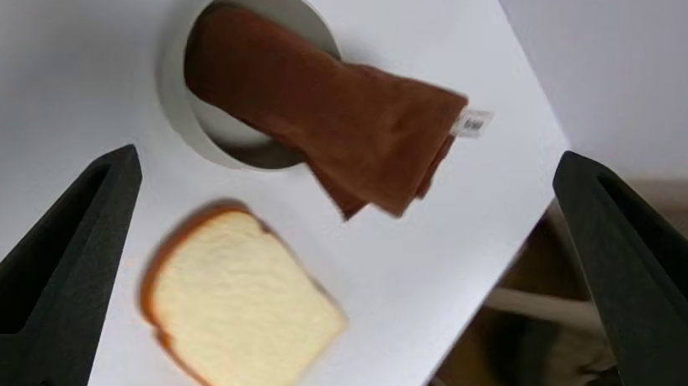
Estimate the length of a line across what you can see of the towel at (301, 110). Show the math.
Physical size ≈ 17.0 cm
Edge pixels: (185, 58), (436, 171)
Size in the image = √((436 − 185)² + (171 − 58)²) = 275 px
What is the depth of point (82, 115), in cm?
33.5
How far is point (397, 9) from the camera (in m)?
0.48
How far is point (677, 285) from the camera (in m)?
0.09
